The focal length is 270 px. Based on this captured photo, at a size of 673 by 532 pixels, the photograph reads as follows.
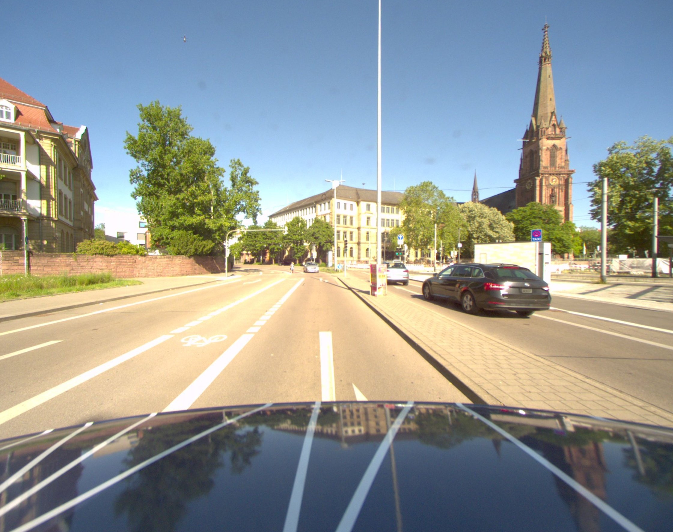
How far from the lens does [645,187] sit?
46.0 metres

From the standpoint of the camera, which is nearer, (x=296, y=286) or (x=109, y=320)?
(x=109, y=320)

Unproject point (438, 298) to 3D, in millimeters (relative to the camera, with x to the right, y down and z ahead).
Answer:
(3554, 1158, 9946)

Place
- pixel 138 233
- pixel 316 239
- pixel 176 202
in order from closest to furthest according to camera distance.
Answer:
1. pixel 176 202
2. pixel 316 239
3. pixel 138 233

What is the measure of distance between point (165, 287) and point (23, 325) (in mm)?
10565

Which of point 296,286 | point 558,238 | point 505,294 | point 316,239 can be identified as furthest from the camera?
point 558,238

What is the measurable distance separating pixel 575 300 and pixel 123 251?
31.6 meters

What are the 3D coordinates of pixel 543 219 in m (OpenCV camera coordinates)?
(58.69, -13.43, 82.24)

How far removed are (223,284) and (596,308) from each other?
21.7 meters

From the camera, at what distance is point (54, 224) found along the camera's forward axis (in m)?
28.0

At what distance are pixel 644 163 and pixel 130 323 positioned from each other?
226 ft

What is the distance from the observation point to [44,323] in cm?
782

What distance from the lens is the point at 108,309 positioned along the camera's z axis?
33.5 feet

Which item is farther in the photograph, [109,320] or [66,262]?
[66,262]

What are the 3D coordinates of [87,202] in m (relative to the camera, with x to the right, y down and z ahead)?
(-43.10, -10.97, 44.48)

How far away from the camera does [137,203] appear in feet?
106

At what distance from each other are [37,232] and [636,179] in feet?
275

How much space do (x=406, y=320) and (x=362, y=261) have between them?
2550 inches

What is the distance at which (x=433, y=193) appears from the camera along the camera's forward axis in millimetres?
65583

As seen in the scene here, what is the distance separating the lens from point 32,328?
720cm

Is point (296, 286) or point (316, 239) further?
point (316, 239)

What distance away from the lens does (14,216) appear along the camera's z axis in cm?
2419

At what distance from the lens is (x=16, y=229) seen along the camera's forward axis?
26.4 meters
